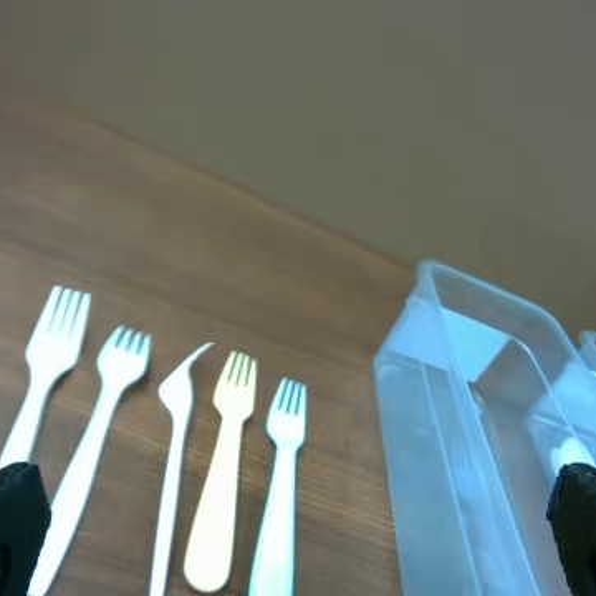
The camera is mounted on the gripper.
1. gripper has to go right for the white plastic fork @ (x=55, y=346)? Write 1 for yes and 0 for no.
0
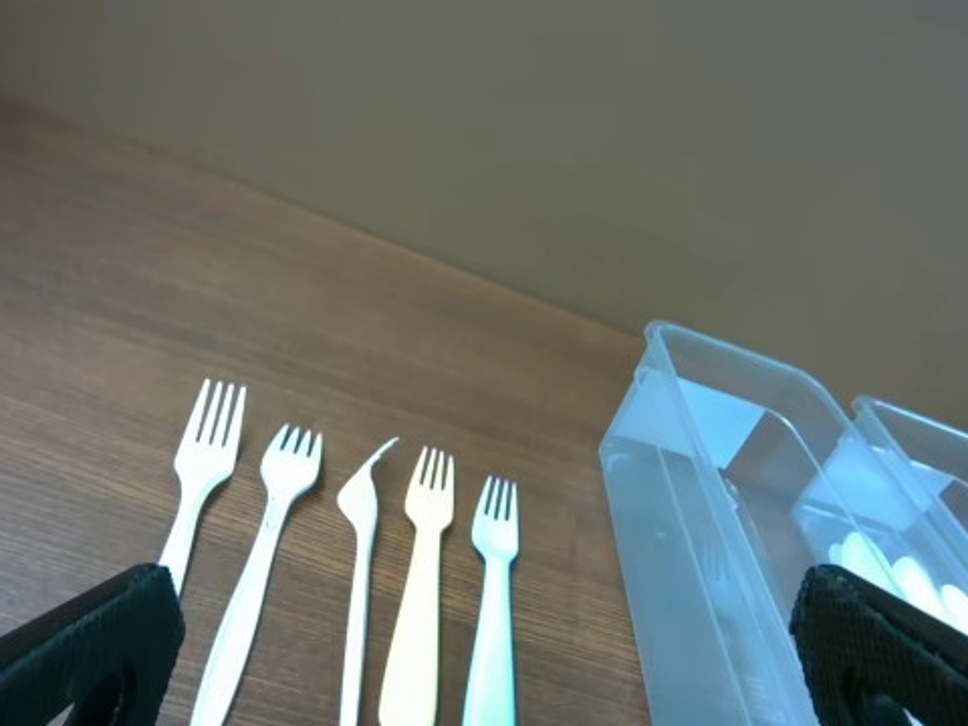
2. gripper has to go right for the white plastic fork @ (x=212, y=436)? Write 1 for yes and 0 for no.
0
